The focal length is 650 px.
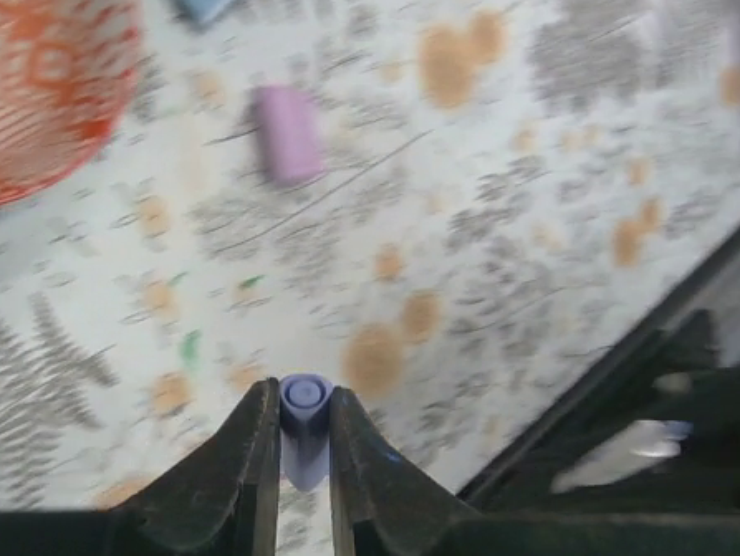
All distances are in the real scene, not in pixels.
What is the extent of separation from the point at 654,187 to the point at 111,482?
0.460 meters

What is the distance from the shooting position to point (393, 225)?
0.357 meters

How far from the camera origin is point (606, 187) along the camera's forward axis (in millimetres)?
492

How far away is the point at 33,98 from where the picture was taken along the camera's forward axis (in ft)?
0.722

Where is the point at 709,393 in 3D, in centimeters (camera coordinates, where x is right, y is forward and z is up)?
(13.0, 25.8, -4.4)

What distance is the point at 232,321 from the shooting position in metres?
0.294

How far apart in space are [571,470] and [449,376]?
128 mm

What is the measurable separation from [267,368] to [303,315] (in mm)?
32

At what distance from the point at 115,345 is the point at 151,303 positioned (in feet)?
0.076

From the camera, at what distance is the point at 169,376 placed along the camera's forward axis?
0.274 m

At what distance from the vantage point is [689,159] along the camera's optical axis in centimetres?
57.2

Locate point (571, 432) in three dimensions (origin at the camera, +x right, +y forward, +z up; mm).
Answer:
(144, 471, -111)

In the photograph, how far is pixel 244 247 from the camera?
29.7cm

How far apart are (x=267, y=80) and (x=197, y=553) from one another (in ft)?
0.939

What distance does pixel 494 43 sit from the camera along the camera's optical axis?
0.406 metres

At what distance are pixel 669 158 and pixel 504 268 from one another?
223 millimetres

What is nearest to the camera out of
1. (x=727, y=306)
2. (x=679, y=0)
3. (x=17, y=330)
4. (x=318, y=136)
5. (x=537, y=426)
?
(x=17, y=330)

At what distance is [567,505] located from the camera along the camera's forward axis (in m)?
0.267

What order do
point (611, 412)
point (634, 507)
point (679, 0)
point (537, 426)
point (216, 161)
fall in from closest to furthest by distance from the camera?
point (634, 507) < point (216, 161) < point (537, 426) < point (611, 412) < point (679, 0)

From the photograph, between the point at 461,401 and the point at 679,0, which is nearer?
the point at 461,401

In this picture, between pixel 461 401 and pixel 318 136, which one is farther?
pixel 461 401

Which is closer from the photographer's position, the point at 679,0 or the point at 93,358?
the point at 93,358

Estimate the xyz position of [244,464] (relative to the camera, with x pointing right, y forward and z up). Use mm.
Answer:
(-18, 92, -27)
